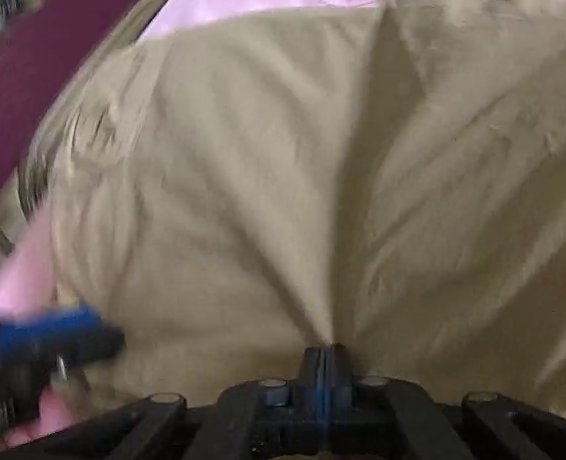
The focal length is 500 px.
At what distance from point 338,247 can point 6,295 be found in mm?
282

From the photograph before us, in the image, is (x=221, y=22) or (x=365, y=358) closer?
(x=365, y=358)

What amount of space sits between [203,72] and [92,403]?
0.163 m

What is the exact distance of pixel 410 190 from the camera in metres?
0.160

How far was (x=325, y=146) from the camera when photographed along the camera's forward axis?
18.4cm

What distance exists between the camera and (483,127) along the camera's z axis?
0.151m

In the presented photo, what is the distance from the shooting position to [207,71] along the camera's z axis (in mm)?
213

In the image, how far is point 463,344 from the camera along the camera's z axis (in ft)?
0.443

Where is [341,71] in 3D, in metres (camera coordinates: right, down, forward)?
(0.022, -0.063, 0.189)

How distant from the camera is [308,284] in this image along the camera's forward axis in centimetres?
17.3

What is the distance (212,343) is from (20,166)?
32.0 centimetres

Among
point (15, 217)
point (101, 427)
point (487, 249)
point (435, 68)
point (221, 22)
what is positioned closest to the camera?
point (101, 427)

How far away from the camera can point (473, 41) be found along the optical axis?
0.536ft

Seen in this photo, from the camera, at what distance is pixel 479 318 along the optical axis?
5.27 inches

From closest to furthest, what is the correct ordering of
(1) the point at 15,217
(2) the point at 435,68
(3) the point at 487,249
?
(3) the point at 487,249
(2) the point at 435,68
(1) the point at 15,217

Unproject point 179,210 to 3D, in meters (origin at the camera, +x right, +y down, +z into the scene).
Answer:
(-0.044, -0.008, 0.206)

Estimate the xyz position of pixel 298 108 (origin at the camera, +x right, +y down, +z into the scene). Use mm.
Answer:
(6, -48, 191)

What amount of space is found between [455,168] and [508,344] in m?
0.060

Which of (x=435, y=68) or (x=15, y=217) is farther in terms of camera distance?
(x=15, y=217)

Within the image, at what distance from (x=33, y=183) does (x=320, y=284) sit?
33.4 cm

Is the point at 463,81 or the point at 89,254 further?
the point at 89,254

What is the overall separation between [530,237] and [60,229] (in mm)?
222

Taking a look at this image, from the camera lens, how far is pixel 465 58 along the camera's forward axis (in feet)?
0.534
